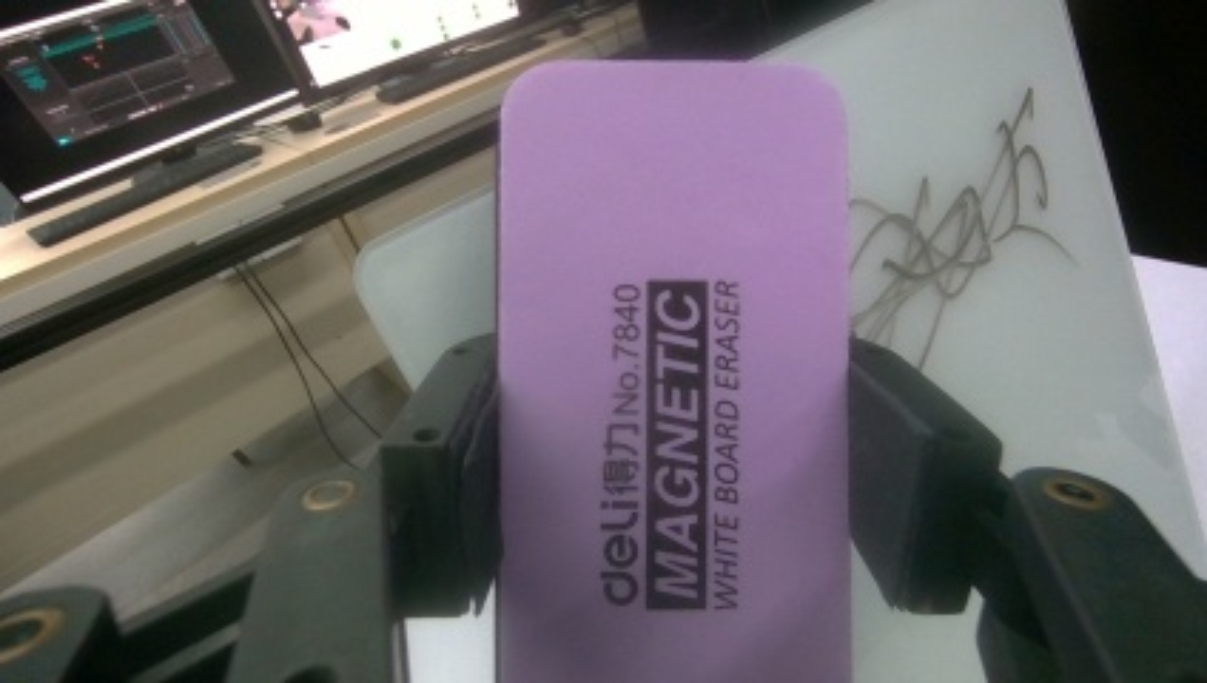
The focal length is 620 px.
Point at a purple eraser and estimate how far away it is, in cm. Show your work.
Location: (676, 576)
Edge pixels: (502, 372), (844, 372)
Span in the image = 844 − 502 = 342 px
Physical span ≈ 4.7 cm
Distance from the camera = focal length × physical span ÷ span in the image = 620 × 4.7 ÷ 342 = 8.5 cm
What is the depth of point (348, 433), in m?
1.664
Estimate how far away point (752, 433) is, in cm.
8.5
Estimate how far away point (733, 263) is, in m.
0.084
